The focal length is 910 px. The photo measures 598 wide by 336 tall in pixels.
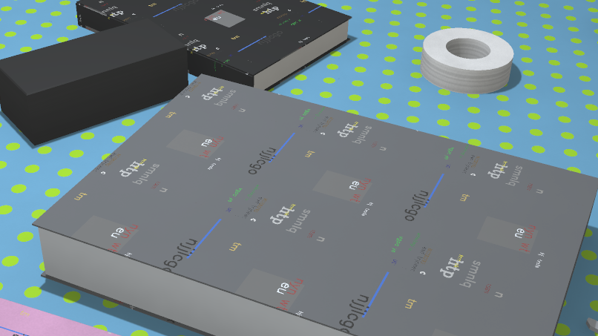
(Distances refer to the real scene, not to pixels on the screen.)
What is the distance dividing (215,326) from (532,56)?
369mm

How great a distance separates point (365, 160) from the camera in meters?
0.504

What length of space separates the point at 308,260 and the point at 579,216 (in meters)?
0.146

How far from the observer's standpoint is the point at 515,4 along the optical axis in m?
0.760

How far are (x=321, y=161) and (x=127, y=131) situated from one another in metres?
0.147

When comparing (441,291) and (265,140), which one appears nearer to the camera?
(441,291)

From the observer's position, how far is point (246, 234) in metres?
0.448

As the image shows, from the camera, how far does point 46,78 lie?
559 millimetres

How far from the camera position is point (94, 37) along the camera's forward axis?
0.606m

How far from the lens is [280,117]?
537 mm

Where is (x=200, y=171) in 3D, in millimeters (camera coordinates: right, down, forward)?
(-53, 2, 490)

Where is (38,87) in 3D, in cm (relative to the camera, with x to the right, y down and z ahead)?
(-15.7, -4.9, 55.1)

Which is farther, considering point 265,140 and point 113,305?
point 265,140

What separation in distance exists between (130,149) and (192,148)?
0.034m

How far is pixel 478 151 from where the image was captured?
1.690ft

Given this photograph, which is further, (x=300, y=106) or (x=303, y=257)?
(x=300, y=106)

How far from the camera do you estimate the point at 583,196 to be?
484 millimetres

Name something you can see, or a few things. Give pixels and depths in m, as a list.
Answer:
- book [320,231]: 0.452 m
- block [90,79]: 0.567 m
